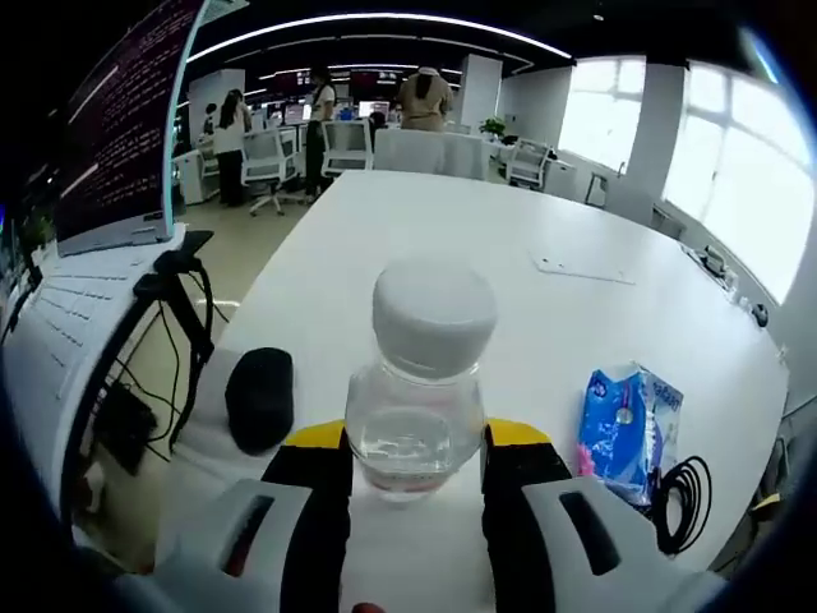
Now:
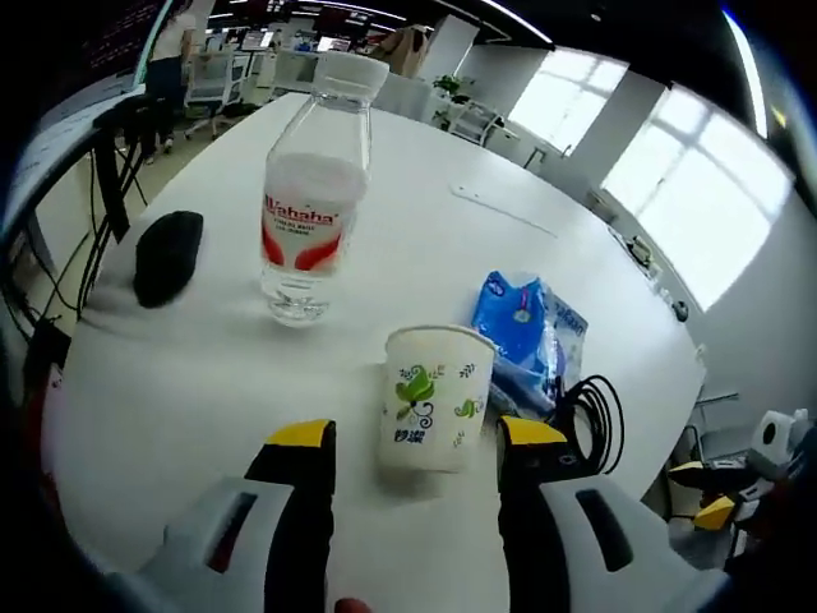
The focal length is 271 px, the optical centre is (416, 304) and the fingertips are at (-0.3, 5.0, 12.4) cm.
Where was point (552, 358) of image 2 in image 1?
[651, 448]
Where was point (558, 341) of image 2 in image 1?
[657, 427]
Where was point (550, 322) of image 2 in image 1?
[649, 408]
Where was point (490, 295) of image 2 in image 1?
[594, 398]
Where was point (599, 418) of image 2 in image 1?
[690, 490]
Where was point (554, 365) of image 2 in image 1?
[653, 455]
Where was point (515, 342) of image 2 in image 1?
[619, 449]
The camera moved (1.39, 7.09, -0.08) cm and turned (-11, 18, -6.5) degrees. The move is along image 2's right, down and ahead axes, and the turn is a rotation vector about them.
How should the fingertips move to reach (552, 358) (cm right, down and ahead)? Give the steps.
In image 1: (651, 448)
Lens distortion: too large to triangulate
Estimated depth: about 25.4 cm
Right of the camera: about 14.2 cm
Down from the camera: about 5.6 cm
Offset = (right, down, depth) - fingertips = (14.2, 5.6, 25.4) - (-0.3, 5.0, 12.4) = (14.5, 0.6, 13.0) cm
Between the fingers? no
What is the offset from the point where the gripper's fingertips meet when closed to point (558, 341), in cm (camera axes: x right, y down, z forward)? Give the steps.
In image 1: (657, 427)
Lens distortion: too large to triangulate
Estimated depth: about 28.4 cm
Right of the camera: about 16.7 cm
Down from the camera: about 4.4 cm
Offset = (right, down, depth) - fingertips = (16.7, 4.4, 28.4) - (-0.3, 5.0, 12.4) = (17.0, -0.6, 16.0) cm
Between the fingers? no
